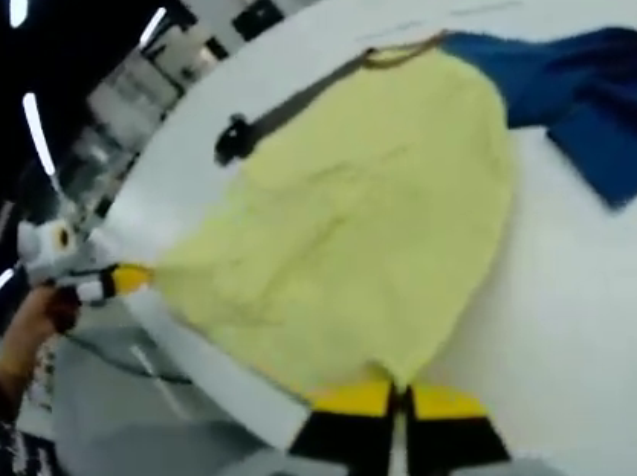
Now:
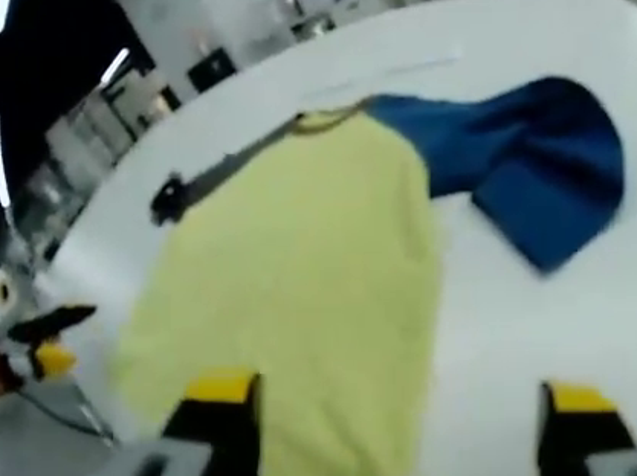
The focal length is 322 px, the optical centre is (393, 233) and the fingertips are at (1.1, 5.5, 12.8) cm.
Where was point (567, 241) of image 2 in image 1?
[634, 181]
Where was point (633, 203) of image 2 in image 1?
out of view
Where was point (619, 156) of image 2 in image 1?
out of view
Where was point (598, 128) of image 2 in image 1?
out of view
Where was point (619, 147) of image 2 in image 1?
out of view
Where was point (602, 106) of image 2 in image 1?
out of view
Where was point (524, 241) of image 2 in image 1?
[596, 177]
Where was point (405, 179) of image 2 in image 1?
[485, 110]
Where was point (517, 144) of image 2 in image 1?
[587, 86]
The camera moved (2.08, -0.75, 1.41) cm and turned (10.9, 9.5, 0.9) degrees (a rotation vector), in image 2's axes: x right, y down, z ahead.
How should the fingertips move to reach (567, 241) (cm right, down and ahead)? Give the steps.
Same point in image 1: (634, 181)
Lens distortion: too large to triangulate
Depth ~ 18.1 cm
Right of the camera ~ 10.9 cm
Down from the camera ~ 0.5 cm
From the fingertips = (right, down, depth) - fingertips = (10.9, 0.5, 18.1) - (1.1, 5.5, 12.8) = (9.8, -5.0, 5.3) cm
If I closed now, would that point be between the fingertips? no
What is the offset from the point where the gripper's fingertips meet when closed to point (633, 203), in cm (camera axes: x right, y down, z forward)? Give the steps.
Same point in image 1: out of view, so can't triangulate
Depth ~ 18.1 cm
Right of the camera ~ 17.0 cm
Down from the camera ~ -2.1 cm
From the fingertips = (right, down, depth) - fingertips = (17.0, -2.1, 18.1) - (1.1, 5.5, 12.8) = (15.9, -7.6, 5.3) cm
If I closed now, would that point be between the fingertips? no
